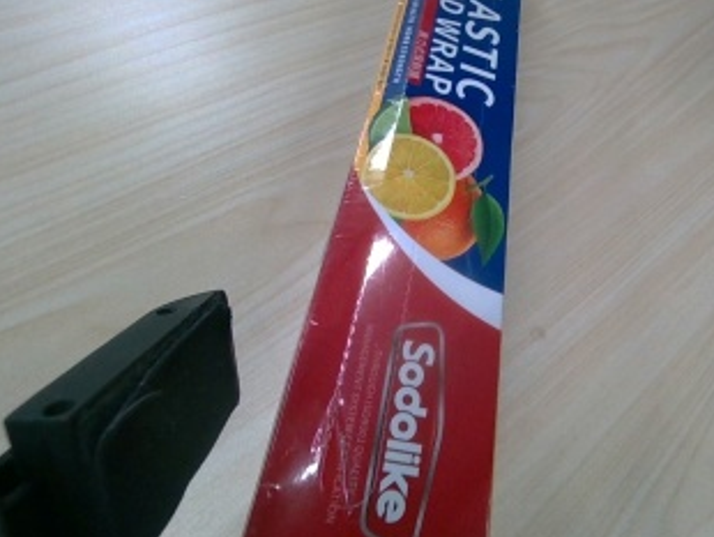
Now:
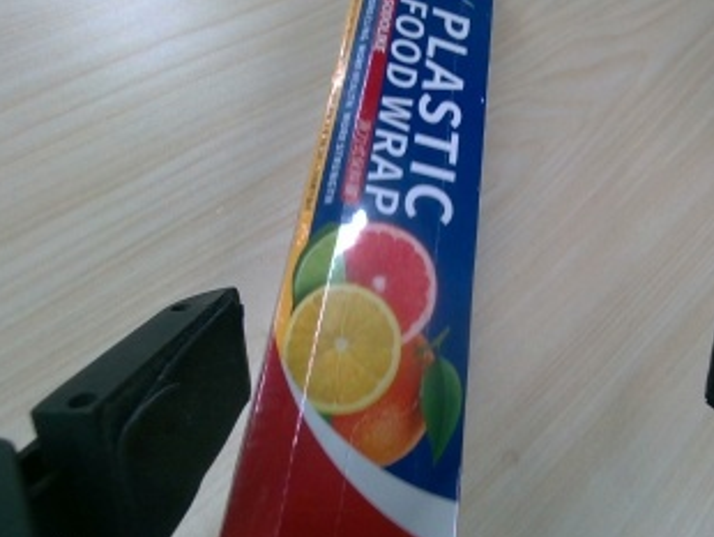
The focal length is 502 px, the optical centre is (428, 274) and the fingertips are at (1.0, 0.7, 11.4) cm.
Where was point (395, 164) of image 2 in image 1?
[448, 62]
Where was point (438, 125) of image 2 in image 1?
[481, 42]
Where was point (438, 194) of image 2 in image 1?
[482, 86]
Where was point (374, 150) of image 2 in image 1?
[431, 51]
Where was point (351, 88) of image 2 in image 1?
[412, 11]
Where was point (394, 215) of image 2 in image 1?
[448, 95]
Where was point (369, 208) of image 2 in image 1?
[429, 88]
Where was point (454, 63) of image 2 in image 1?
[493, 3]
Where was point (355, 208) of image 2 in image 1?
[417, 85]
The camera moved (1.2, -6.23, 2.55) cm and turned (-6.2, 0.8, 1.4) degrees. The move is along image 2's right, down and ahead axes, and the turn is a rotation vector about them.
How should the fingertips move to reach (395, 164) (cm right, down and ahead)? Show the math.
In image 1: (448, 62)
Lens distortion: small
Without the rotation = (448, 62) rotated by (6.2, -0.8, -1.4) degrees = (436, -6)
Shift in y = -6 − 164 = -170 px
Pixels from centre = -6 − 274 = -280 px
Depth = (focal length × move down − pixels from centre × move ahead) / shift = (502 × (-6.23) − (-280) × 2.55) / (-170) = (-3127.46 − (-714)) / (-170) = -2413.46 / (-170) = 14.2 cm
Right of the camera = (x − centre x) × depth / focal length = (395 − 428) × 14.2 / 502 = -0.9 cm
Down from the camera = (y − centre y) × depth / focal length = (164 − 274) × 14.2 / 502 = -3.1 cm
From the fingertips = (right, down, depth) − fingertips = (-0.9, -3.1, 14.2) − (1.0, 0.7, 11.4) = (-1.9, -3.8, 2.8) cm
Between the fingers? no
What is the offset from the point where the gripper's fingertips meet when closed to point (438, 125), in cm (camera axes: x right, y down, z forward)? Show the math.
In image 1: (481, 42)
Lens distortion: small
Without the rotation = (481, 42) rotated by (6.2, -0.8, -1.4) degrees = (470, -29)
Shift in y = -29 − 125 = -154 px
Pixels from centre = -29 − 274 = -303 px
Depth = (focal length × move down − pixels from centre × move ahead) / shift = (502 × (-6.23) − (-303) × 2.55) / (-154) = (-3127.46 − (-772.65)) / (-154) = -2354.81 / (-154) = 15.3 cm
Right of the camera = (x − centre x) × depth / focal length = (438 − 428) × 15.3 / 502 = 0.3 cm
Down from the camera = (y − centre y) × depth / focal length = (125 − 274) × 15.3 / 502 = -4.5 cm
From the fingertips = (right, down, depth) − fingertips = (0.3, -4.5, 15.3) − (1.0, 0.7, 11.4) = (-0.7, -5.2, 3.9) cm
Between the fingers? no
